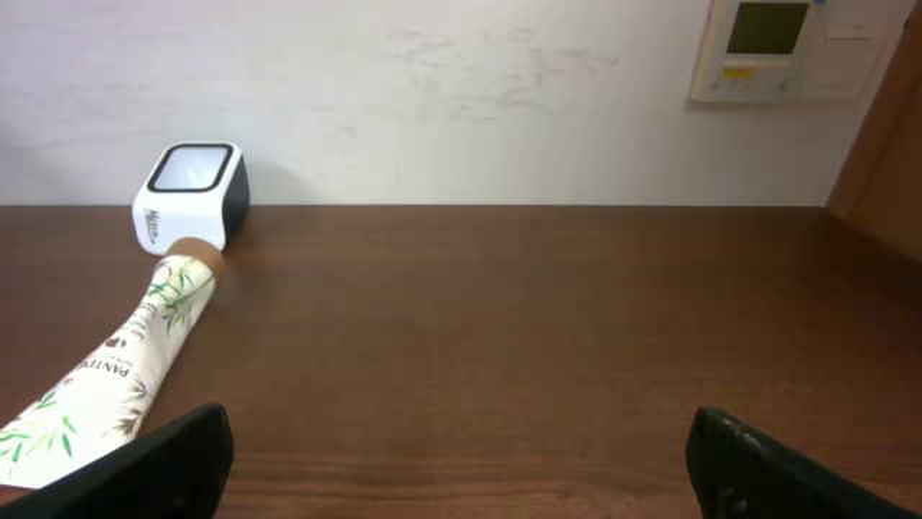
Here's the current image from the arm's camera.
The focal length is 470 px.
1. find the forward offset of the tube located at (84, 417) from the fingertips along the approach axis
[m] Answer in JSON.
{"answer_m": 0.134}
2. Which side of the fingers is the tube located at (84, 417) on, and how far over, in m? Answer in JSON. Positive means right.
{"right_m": -0.219}
